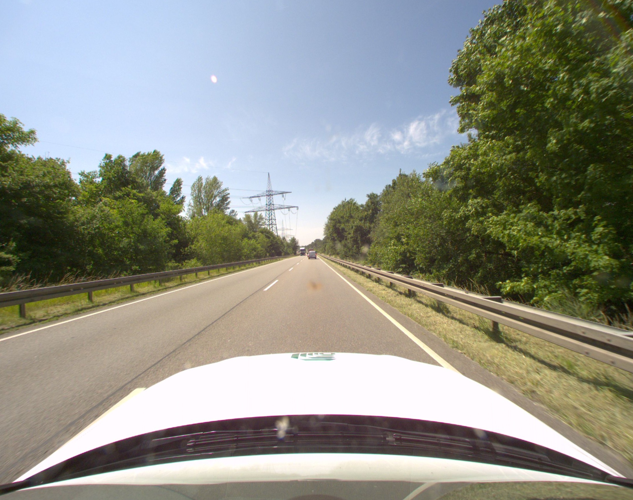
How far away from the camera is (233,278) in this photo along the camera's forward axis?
16.2 m

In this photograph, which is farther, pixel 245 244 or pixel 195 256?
pixel 245 244

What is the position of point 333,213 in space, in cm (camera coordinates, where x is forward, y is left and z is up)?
(6582, -417, 863)

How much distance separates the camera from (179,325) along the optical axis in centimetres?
560

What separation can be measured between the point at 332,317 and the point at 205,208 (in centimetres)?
6158

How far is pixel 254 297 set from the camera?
30.3ft

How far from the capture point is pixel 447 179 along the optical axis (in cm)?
1197

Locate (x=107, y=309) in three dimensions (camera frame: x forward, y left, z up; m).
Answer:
(7.54, 5.93, -1.67)

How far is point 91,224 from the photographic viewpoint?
46.3 feet

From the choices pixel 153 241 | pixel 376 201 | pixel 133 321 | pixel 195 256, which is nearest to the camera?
pixel 133 321

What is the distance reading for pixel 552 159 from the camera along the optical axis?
735 cm

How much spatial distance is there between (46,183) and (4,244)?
3.06 meters

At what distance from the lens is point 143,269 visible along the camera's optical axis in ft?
53.9

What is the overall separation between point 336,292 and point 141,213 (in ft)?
47.0

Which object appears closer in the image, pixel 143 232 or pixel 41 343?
pixel 41 343

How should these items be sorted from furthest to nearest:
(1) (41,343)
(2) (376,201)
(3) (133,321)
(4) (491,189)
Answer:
1. (2) (376,201)
2. (4) (491,189)
3. (3) (133,321)
4. (1) (41,343)

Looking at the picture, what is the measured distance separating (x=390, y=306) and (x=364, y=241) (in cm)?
2903

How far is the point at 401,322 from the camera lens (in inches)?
229

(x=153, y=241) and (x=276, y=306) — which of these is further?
(x=153, y=241)

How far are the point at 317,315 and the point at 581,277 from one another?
6675 mm

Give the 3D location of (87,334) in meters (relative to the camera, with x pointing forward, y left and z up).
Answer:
(5.16, 4.46, -1.62)

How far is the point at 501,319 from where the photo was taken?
12.8 feet

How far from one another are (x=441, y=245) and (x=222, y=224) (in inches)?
1070
